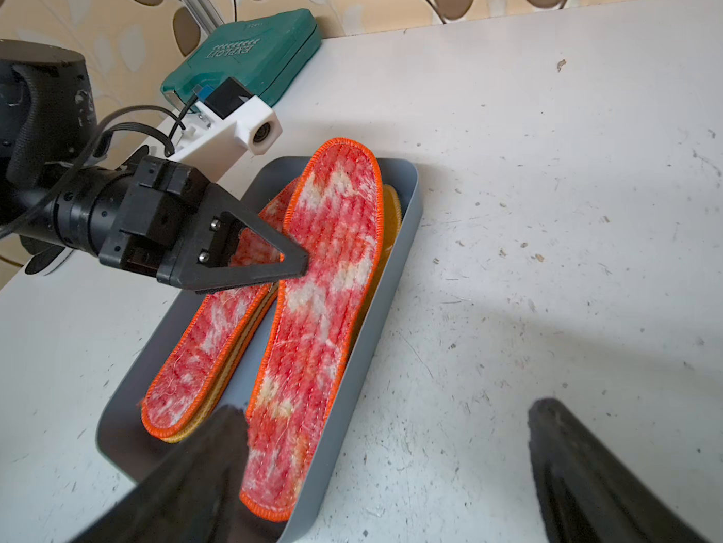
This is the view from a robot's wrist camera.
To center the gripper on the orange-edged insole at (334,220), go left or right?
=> left
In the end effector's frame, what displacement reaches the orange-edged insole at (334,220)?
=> left by 0.038 m, down by 0.024 m, forward by 0.175 m
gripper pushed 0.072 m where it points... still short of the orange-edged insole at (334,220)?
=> yes
